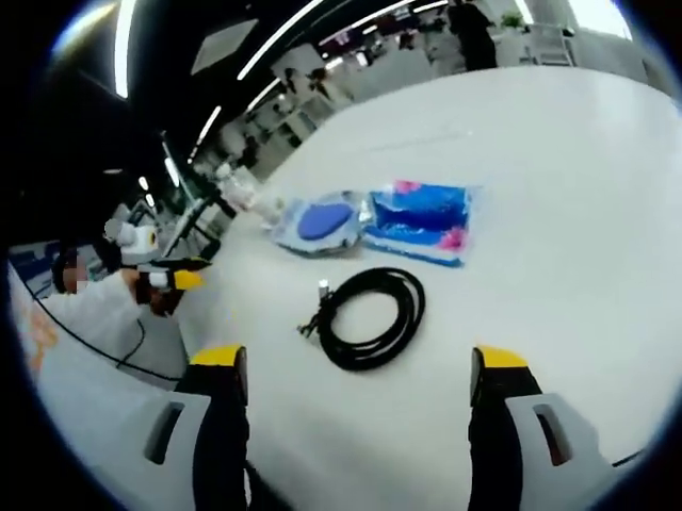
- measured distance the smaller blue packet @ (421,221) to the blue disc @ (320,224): 0.163 m
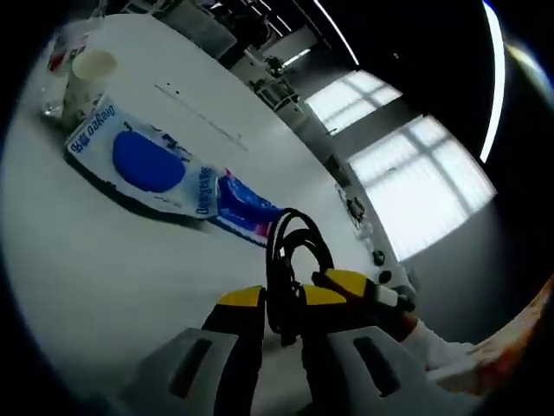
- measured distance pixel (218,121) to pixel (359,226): 1.345 m
